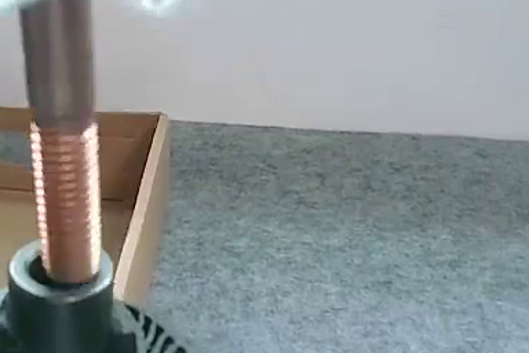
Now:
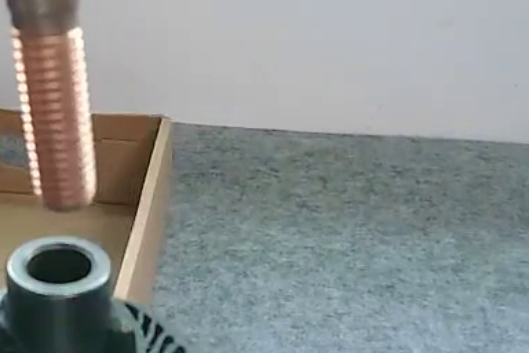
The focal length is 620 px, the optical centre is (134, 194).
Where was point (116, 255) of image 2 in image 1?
[114, 253]
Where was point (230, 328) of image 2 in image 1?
[227, 324]
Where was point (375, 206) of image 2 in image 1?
[372, 202]
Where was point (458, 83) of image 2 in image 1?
[455, 79]
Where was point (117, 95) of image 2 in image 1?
[115, 92]
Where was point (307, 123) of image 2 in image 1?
[305, 120]
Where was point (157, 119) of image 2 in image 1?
[155, 116]
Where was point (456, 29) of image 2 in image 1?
[453, 25]
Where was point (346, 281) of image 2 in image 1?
[343, 277]
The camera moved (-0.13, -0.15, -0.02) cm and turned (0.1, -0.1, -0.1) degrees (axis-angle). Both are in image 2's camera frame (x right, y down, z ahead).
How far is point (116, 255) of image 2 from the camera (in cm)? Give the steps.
Match in image 1: (114, 253)
Lens distortion: small
Corrected for the turn = (114, 253) rotated by (-0.1, 0.1, 0.1) degrees = (115, 254)
Parallax in x = 115 - 116 = -1 px, too small to triangulate
Depth by eye ≈ 37.3 cm
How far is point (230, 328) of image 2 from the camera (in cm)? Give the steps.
Match in image 1: (227, 324)
Lens distortion: small
Corrected for the turn = (227, 324) rotated by (-0.1, 0.1, 0.1) degrees = (228, 325)
Parallax in y = 325 - 328 = -3 px, too small to triangulate
Depth by eye ≈ 32.4 cm
